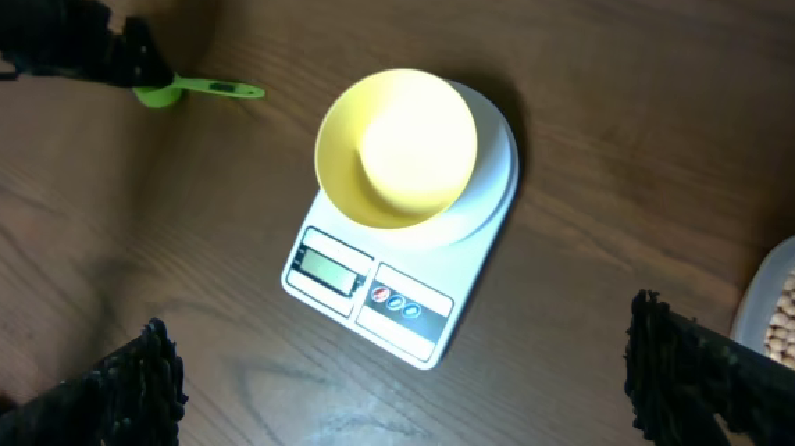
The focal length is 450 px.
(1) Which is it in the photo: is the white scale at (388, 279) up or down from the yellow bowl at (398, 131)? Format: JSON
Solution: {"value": "down"}
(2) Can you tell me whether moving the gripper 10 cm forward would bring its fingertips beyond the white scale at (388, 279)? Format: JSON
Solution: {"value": false}
